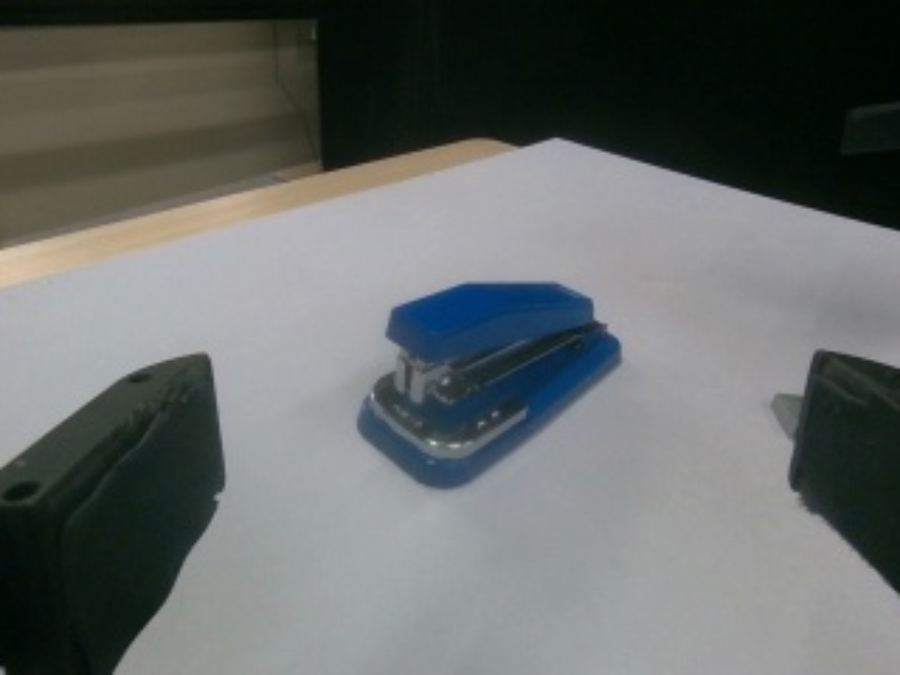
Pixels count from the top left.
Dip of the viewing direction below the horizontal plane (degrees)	33°
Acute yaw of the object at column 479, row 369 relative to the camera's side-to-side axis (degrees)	45°
